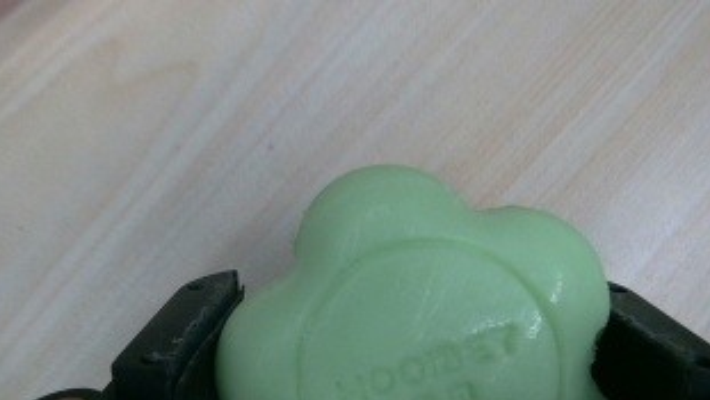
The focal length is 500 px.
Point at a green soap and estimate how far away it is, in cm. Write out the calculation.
Position in the image: (405, 360)
Edges: (217, 360), (591, 354)
Size in pixels = √((591 − 217)² + (360 − 354)²) = 374 px
Physical size ≈ 5.9 cm
Distance from the camera = focal length × physical size / size in pixels = 500 × 5.9 / 374 = 7.9 cm
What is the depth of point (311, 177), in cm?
13.5
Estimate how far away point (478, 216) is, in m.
0.078
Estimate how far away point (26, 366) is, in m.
0.130
